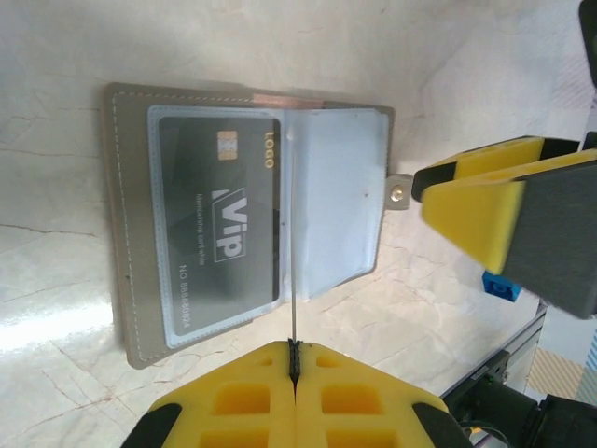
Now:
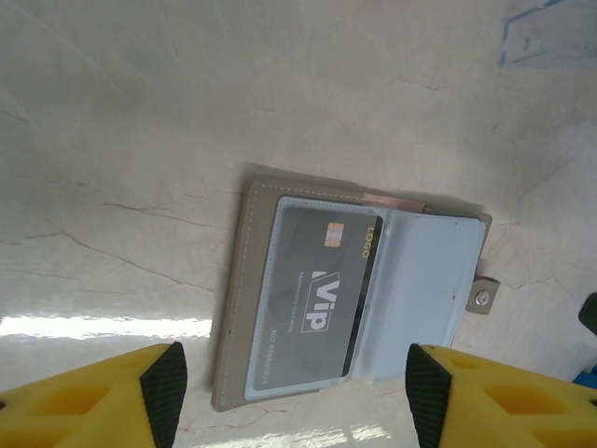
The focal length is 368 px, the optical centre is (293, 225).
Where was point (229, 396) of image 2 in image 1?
[147, 349]
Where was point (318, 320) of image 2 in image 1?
[232, 246]
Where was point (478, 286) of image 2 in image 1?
[392, 181]
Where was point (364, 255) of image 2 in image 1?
[267, 165]
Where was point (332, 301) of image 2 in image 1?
[243, 222]
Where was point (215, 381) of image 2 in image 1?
[125, 337]
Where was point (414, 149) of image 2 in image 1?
[301, 39]
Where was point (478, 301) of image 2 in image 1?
[394, 198]
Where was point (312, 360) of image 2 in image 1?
[236, 290]
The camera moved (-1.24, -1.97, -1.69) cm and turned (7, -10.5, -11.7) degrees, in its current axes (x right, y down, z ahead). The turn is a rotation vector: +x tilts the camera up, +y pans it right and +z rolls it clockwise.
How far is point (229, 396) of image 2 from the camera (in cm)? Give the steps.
In image 1: (147, 349)
Lens distortion: small
Without the rotation = (147, 349) rotated by (-7, 10.5, 11.7) degrees = (190, 366)
Shift in x = 190 − 229 = -39 px
Pixels from centre = 190 − 293 = -103 px
Depth = (focal length × move right − pixels from centre × move ahead) / shift = (368 × (-1.24) − (-103) × (-1.69)) / (-39) = (-456.32 − 174.07) / (-39) = -630.39 / (-39) = 16.2 cm
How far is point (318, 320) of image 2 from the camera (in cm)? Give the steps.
In image 1: (232, 246)
Lens distortion: small
Without the rotation = (232, 246) rotated by (-7, 10.5, 11.7) degrees = (292, 285)
Shift in y = 285 − 320 = -35 px
Pixels from centre = 285 − 225 = 60 px
Depth = (focal length × move down − pixels from centre × move ahead) / shift = (368 × (-1.97) − 60 × (-1.69)) / (-35) = (-724.96 − (-101.4)) / (-35) = -623.56 / (-35) = 17.8 cm
